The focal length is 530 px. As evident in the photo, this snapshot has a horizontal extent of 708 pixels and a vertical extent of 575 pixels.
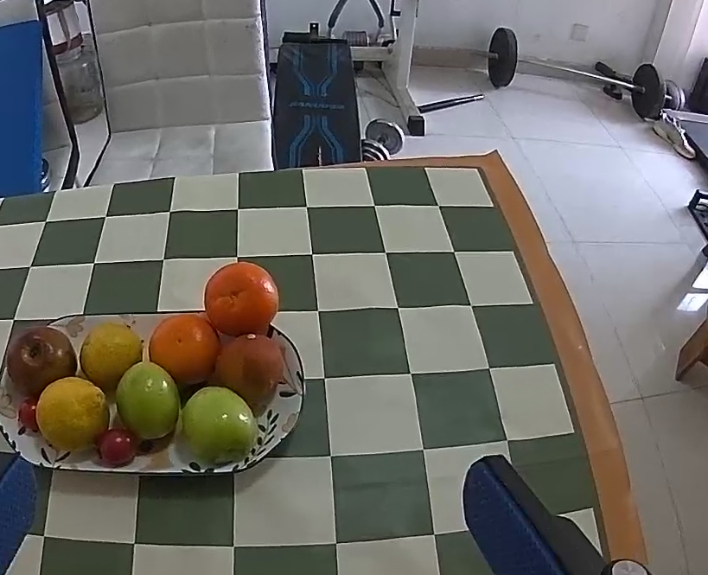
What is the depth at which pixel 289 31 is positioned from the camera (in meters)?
2.110

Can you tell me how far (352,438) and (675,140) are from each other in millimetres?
2578

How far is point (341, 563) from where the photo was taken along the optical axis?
1.197 feet

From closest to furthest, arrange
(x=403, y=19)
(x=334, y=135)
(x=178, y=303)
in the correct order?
(x=178, y=303)
(x=334, y=135)
(x=403, y=19)

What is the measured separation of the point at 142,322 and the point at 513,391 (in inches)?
13.77

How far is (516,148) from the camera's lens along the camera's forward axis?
2.009 meters

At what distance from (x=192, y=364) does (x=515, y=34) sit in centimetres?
249.8

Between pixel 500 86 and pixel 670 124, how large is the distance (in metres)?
0.926

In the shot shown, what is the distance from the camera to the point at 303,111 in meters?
1.712

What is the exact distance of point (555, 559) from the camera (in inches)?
3.12

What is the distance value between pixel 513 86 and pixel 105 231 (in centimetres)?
229.2

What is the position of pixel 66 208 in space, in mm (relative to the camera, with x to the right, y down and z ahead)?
(-343, -99, 571)

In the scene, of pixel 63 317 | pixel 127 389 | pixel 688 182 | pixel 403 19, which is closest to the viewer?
pixel 127 389

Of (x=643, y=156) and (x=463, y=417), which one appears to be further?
(x=643, y=156)

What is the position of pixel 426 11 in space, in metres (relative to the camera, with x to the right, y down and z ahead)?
(0.380, -1.245, 2.195)

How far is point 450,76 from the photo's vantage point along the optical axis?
2351 mm

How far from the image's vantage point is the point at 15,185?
0.919 metres

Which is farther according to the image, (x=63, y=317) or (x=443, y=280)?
(x=443, y=280)

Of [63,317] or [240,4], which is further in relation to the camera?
[240,4]

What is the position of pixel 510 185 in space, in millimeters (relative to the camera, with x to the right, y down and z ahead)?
(208, -132, 669)

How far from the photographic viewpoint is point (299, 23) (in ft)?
6.854

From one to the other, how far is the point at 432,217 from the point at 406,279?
104mm

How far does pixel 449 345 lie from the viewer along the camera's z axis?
50.4 centimetres
